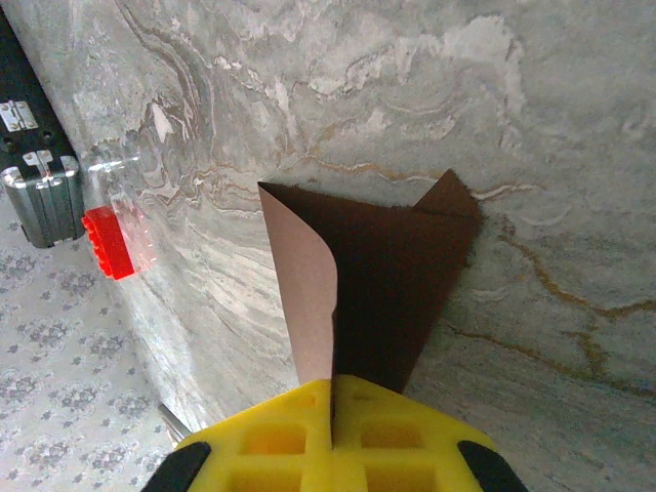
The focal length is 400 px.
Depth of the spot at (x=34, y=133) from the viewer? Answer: ~15.3 inches
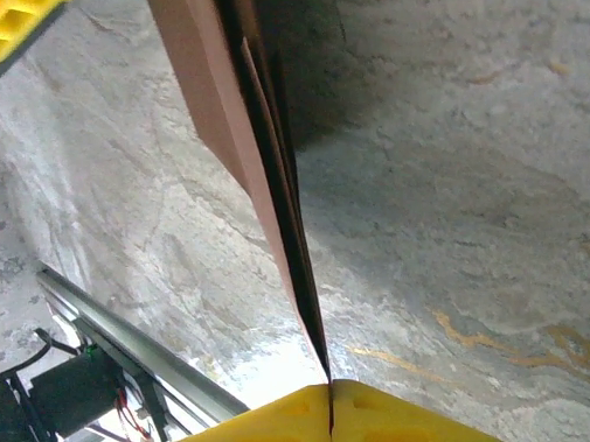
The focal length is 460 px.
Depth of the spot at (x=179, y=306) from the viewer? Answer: ~9.7 inches
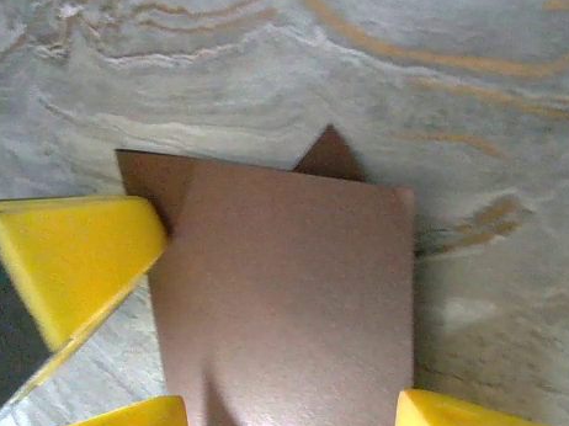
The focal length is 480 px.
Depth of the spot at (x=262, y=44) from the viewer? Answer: ~3.7 inches
